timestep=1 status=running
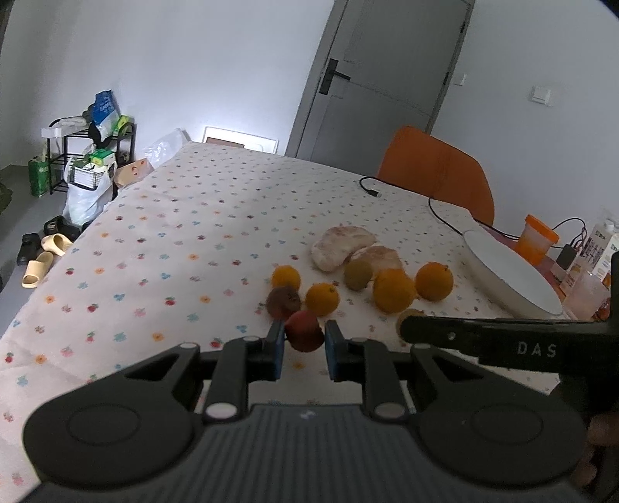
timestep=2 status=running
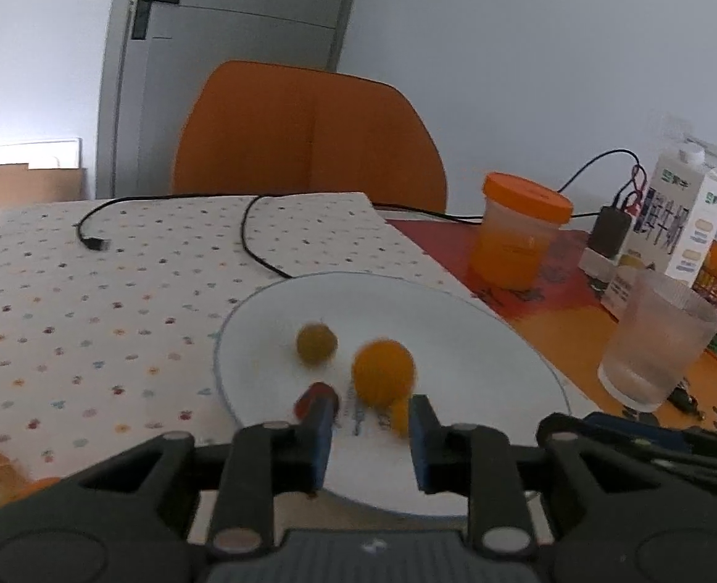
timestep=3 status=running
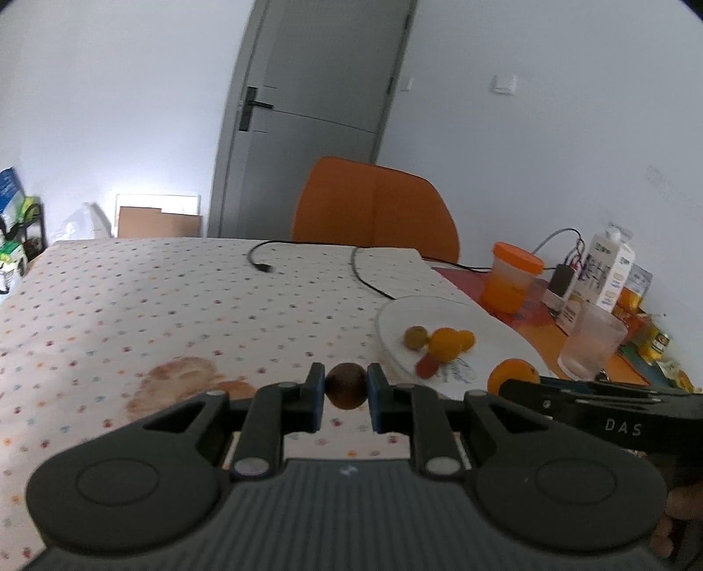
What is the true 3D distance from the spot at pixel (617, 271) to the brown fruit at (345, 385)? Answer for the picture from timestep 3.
roughly 57.1 centimetres

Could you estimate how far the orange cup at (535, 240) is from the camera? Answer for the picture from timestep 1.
roughly 50.7 centimetres

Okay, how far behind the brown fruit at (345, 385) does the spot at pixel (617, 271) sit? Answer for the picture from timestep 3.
roughly 29.9 centimetres

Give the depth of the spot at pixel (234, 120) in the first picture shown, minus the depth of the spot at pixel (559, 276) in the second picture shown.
100.8 centimetres

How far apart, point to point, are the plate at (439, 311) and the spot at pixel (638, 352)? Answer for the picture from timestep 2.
roughly 16.8 centimetres

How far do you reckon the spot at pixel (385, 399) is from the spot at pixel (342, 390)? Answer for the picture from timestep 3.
roughly 3.8 centimetres

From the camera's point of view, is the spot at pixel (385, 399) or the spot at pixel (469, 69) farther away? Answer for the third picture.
the spot at pixel (469, 69)

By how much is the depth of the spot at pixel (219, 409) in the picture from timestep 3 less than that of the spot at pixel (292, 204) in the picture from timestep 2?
44.3 centimetres

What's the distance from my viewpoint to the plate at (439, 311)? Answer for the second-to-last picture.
roughly 33.6 centimetres

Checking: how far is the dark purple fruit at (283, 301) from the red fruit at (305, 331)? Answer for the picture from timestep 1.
roughly 5.4 centimetres

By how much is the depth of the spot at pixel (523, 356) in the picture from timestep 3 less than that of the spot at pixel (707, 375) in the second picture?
6.7 centimetres

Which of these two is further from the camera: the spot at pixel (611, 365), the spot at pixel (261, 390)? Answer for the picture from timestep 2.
the spot at pixel (611, 365)

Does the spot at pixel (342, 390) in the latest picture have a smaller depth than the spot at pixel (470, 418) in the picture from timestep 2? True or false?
true

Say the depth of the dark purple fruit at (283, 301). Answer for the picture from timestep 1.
roughly 19.3 centimetres

